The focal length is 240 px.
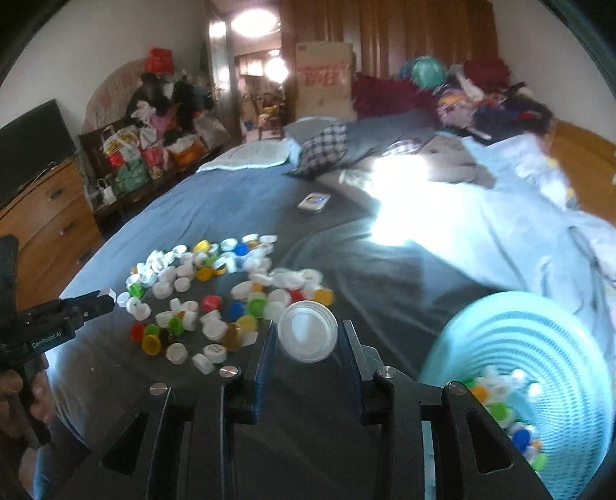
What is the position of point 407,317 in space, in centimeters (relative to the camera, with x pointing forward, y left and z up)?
(33.9, -16.4, -8.0)

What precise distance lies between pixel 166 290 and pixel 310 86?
1.629 metres

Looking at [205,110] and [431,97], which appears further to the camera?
[205,110]

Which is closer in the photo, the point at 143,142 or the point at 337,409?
the point at 337,409

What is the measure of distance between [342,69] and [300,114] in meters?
0.472

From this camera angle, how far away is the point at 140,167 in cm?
117.7

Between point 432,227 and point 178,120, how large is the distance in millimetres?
1875

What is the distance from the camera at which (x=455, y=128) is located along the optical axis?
115.3 centimetres

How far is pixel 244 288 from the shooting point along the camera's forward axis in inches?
14.64

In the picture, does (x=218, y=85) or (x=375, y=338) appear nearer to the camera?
(x=375, y=338)

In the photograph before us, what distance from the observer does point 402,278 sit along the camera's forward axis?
0.406 meters

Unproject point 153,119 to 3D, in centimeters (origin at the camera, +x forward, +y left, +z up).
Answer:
(117.6, 104.5, 103.1)

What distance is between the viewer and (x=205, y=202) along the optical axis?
66.1 centimetres

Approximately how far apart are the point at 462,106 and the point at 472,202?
1221 mm

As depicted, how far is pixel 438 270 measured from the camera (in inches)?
16.63

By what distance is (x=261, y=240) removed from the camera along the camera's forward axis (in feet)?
1.591

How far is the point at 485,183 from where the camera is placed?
0.579m

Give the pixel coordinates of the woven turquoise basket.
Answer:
[539, 346]
